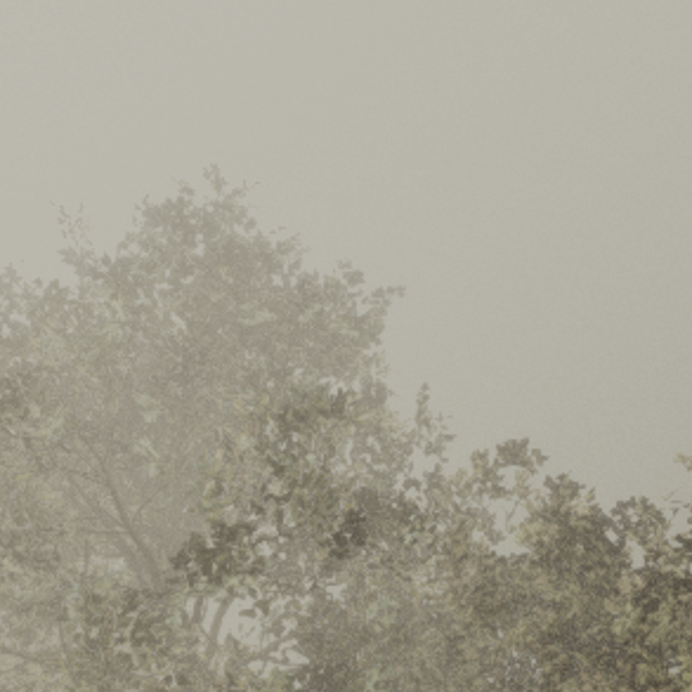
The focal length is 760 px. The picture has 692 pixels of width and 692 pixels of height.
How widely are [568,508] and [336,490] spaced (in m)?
3.16

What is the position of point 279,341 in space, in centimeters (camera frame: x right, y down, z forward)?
(-100, -2, 1203)

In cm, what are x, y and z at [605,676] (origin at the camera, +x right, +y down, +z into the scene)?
(314, 401, 866)

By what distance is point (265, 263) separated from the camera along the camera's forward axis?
11.7m

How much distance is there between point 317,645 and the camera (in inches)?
369

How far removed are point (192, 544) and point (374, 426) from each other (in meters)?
3.91

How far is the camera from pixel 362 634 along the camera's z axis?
10.3 meters

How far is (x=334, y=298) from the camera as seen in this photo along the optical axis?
1297cm

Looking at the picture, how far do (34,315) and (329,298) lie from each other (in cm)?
470

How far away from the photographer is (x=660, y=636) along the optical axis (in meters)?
8.05

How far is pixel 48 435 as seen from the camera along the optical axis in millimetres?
7247

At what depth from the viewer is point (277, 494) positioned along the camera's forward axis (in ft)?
24.8

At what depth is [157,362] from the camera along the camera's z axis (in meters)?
13.2

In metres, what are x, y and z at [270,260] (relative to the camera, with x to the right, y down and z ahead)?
(-1.11, -1.23, 11.66)

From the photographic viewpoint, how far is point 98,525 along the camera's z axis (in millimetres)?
11193
